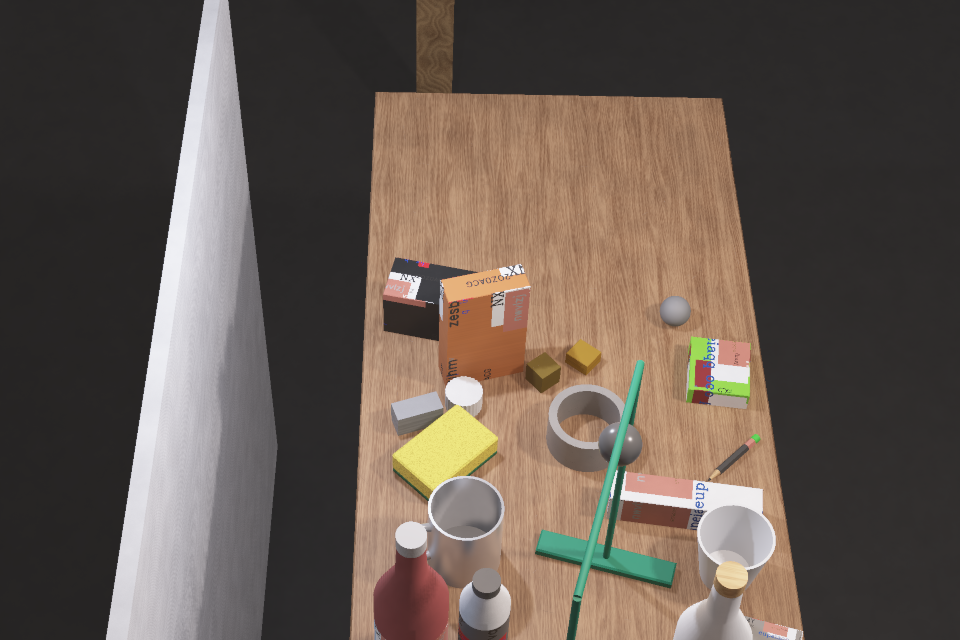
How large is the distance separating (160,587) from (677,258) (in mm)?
831

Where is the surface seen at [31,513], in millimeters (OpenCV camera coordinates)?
(-819, 353, 2951)

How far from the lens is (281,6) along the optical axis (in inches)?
152.63

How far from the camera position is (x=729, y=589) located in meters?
1.50

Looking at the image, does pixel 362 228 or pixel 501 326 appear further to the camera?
pixel 362 228

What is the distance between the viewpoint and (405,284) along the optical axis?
202.4 centimetres

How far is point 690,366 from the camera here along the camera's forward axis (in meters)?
2.01

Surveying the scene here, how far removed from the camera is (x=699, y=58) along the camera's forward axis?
380.7cm

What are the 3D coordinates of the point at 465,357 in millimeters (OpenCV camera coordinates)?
(-18, 46, 1977)

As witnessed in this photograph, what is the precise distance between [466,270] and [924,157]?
1.90 meters

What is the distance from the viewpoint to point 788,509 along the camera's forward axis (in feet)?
9.88

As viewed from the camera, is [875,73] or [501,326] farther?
[875,73]

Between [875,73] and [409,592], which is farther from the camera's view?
[875,73]

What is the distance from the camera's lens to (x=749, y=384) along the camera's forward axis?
199.9 cm

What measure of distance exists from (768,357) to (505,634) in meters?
1.62

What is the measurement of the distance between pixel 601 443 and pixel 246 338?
107.9 cm

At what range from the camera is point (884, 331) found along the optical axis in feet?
10.80
